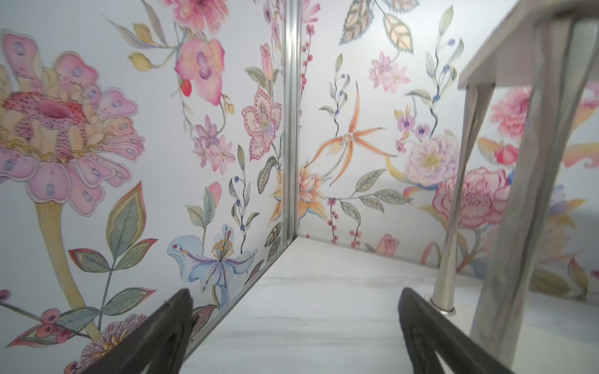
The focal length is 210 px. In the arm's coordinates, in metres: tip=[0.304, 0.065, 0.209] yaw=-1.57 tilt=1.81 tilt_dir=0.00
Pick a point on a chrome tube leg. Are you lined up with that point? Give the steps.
Chrome tube leg: pixel (479, 94)
Going straight down, the gripper lands: below the picture
Error right in the picture ≈ 0.197 m
Error up in the picture ≈ 0.156 m
Picture right, in the arm's axes = (cos(yaw), sin(yaw)) = (cos(-1.57), sin(-1.57)) = (0.001, -1.000)
Picture up, in the arm's axes = (-sin(yaw), cos(yaw)) = (1.000, 0.001)
Move = error right × picture right + error up × picture up = 0.197 × (0.001, -1.000) + 0.156 × (1.000, 0.001) = (0.156, -0.197) m
Target = tip + move = (0.304, 0.065) + (0.156, -0.197) = (0.460, -0.132) m
Distance to move = √(0.156² + (-0.197)²) = 0.251 m
Lined up (within 0.02 m)? 0.251 ≥ 0.02, so no
